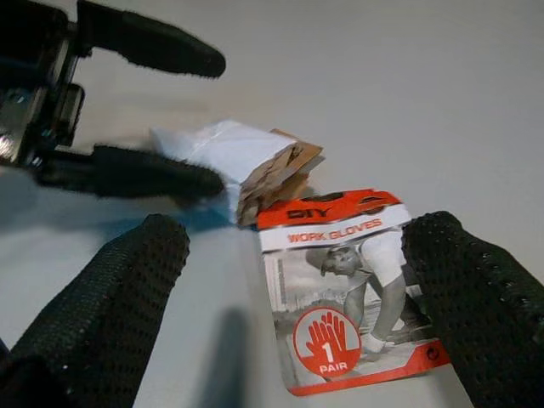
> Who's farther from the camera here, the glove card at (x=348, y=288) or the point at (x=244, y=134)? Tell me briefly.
The farther one is the point at (x=244, y=134).
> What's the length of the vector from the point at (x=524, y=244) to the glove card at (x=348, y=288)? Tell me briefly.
They're about 3.4 inches apart.
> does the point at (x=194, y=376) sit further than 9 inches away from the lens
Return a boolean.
False
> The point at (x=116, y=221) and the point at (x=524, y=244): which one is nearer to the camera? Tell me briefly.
The point at (x=524, y=244) sits closer.
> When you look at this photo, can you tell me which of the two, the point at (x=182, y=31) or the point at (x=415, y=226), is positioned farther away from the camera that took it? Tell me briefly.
The point at (x=182, y=31), by depth.
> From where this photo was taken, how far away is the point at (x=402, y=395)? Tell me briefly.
I'd say 4.5 inches.
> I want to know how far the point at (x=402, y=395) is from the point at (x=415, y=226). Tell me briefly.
About 2.3 inches apart.
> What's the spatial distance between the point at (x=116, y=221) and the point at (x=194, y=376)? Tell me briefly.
Estimated: 3.8 inches.
